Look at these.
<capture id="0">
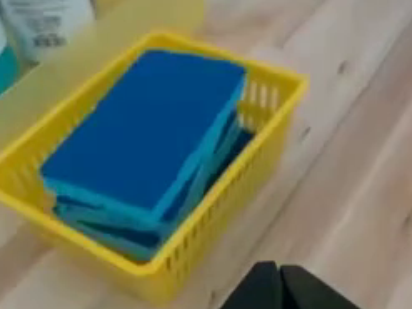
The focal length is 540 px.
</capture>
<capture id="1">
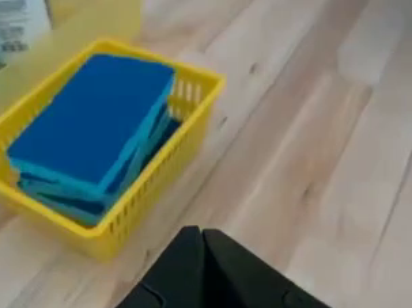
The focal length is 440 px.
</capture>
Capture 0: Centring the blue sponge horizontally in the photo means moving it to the right.
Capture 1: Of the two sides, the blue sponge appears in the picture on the left.
